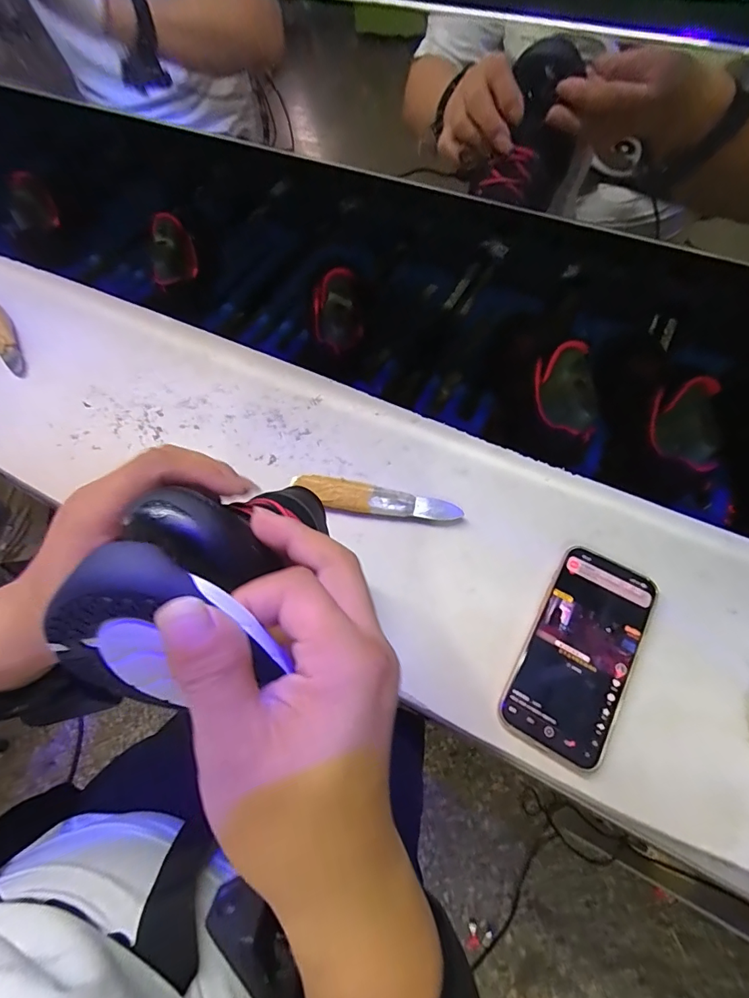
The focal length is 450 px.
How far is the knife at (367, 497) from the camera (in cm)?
43.6
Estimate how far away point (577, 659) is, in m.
0.361
